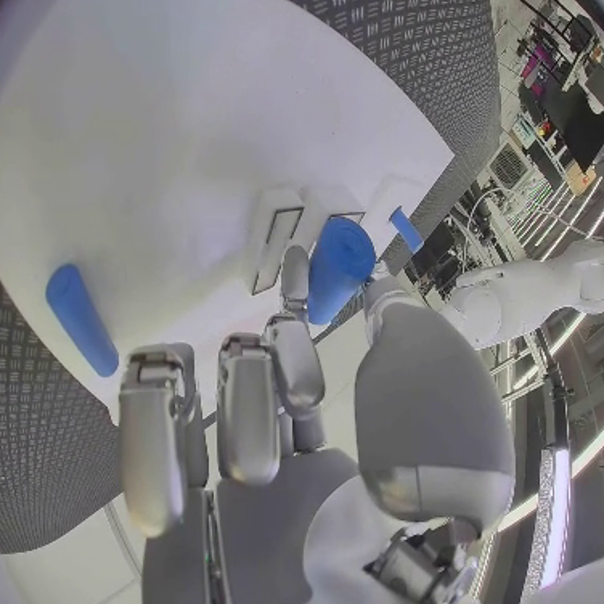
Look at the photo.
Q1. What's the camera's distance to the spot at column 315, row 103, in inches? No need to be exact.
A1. 3 in

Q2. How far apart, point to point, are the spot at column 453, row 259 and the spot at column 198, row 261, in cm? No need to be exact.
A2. 196 cm

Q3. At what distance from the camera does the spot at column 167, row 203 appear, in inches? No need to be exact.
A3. 3 in

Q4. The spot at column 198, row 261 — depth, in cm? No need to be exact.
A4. 11 cm

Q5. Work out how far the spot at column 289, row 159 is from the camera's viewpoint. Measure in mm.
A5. 98 mm

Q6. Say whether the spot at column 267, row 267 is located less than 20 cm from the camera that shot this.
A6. Yes

